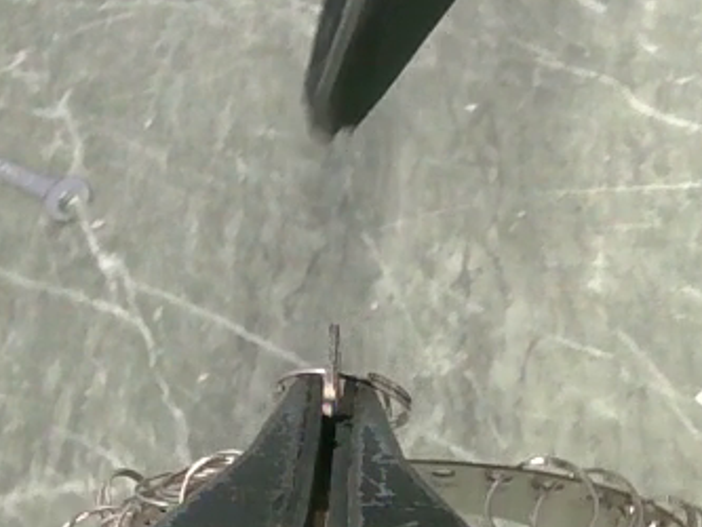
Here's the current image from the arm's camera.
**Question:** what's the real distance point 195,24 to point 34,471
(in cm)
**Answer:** My estimate is 31.9 centimeters.

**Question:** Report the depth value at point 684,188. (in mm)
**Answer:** Depth: 483 millimeters.

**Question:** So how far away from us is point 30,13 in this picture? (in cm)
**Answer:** 70.2 centimeters from the camera.

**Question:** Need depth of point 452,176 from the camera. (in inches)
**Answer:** It's 20.9 inches away.

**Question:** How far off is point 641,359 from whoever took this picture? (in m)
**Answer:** Point 641,359 sits about 0.453 meters away.

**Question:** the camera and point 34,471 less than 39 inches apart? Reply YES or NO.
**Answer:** YES.

